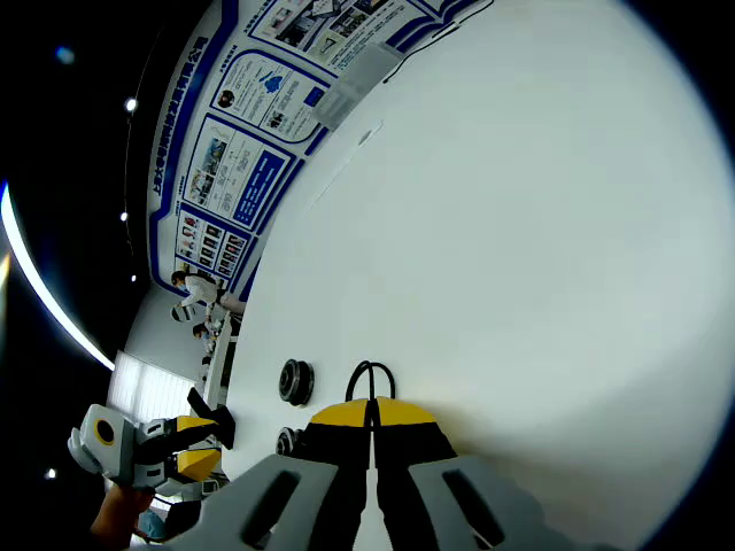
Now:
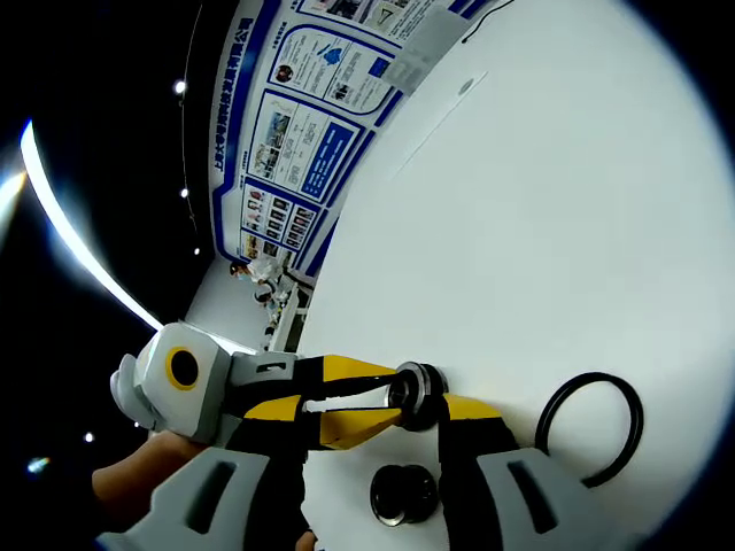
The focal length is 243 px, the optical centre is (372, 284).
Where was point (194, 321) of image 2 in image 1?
[133, 351]
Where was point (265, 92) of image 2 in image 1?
[207, 117]
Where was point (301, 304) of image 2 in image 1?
[234, 332]
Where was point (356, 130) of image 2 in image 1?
[287, 158]
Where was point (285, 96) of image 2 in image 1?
[224, 122]
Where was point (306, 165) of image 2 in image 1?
[238, 193]
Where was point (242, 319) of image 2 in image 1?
[180, 349]
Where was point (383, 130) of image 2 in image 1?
[312, 159]
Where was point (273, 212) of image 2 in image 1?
[206, 240]
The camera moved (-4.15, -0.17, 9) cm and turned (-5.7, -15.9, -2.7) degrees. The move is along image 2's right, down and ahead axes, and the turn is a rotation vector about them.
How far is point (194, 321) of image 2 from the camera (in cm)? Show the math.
Match in image 1: (133, 351)
Lens distortion: too large to triangulate
Estimated depth ≈ 341.4 cm
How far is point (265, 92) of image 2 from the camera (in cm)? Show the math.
Match in image 1: (207, 117)
Lens distortion: too large to triangulate
Estimated depth ≈ 154.8 cm
